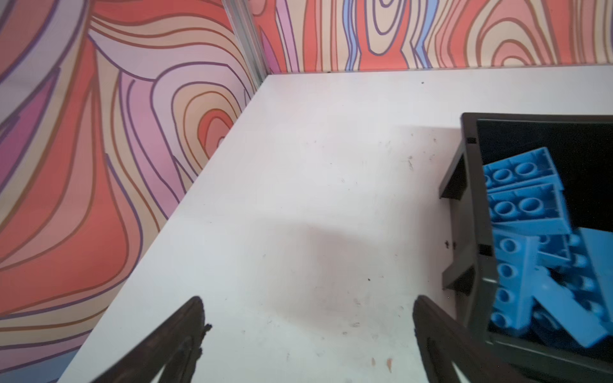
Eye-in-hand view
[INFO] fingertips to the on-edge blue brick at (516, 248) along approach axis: 5.1 cm
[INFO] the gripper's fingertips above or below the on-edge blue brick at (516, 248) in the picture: below
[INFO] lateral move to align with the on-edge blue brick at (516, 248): right by 14.4 cm
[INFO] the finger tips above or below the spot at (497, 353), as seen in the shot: above
